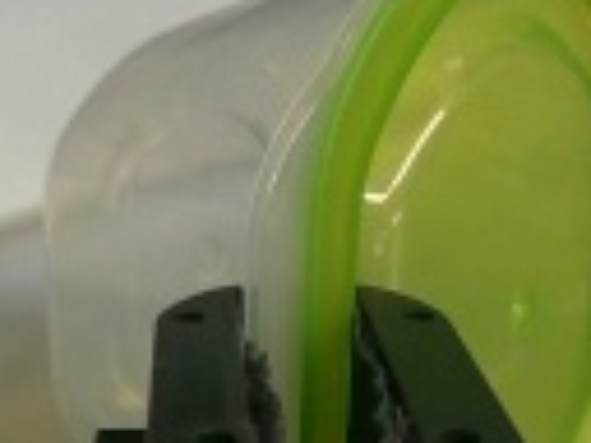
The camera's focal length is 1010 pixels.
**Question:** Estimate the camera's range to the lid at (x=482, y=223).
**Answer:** Approximately 15.6 cm.

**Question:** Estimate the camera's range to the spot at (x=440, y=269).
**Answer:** Approximately 15.3 cm.

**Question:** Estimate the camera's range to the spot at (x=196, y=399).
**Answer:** Approximately 8.4 cm.

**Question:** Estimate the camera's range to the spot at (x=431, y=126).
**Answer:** Approximately 14.9 cm.

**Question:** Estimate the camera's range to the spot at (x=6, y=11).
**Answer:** Approximately 27.0 cm.

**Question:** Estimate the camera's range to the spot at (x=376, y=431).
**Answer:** Approximately 8.8 cm.

